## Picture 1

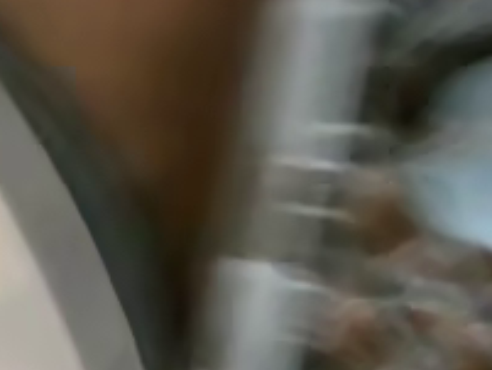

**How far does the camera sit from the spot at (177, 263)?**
0.349 m.

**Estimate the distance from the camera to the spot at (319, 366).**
0.348 m.

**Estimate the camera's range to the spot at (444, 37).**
0.343 m.

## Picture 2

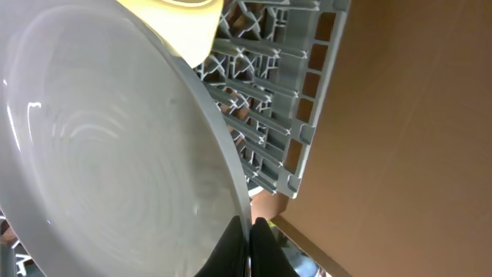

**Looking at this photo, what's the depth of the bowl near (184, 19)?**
0.160 m.

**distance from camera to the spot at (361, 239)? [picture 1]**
0.356 m.

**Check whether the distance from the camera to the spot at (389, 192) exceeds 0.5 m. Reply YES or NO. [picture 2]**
NO.

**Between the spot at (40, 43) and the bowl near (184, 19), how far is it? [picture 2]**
0.079 m.

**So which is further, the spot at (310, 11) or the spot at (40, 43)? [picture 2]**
The spot at (310, 11).

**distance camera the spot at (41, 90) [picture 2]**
0.142 m.

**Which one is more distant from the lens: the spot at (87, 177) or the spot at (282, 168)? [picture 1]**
The spot at (87, 177).

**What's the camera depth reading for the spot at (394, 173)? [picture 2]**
0.369 m.

